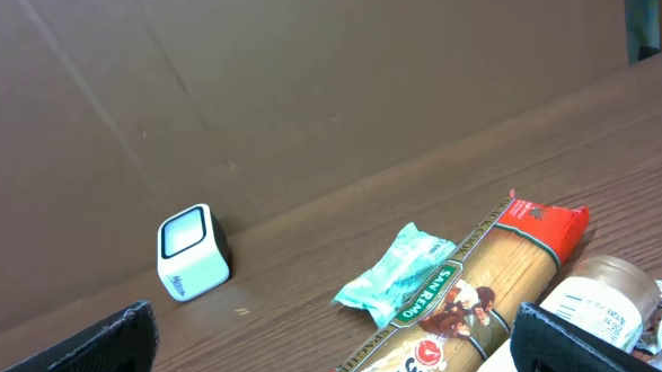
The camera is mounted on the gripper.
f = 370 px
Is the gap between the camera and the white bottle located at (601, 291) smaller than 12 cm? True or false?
False.
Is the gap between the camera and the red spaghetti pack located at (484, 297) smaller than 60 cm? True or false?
True.
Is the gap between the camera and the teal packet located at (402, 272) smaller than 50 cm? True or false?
True.
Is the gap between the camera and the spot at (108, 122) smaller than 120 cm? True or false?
True.
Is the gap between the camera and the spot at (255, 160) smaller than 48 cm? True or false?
False.
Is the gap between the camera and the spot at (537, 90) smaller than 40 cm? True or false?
False.
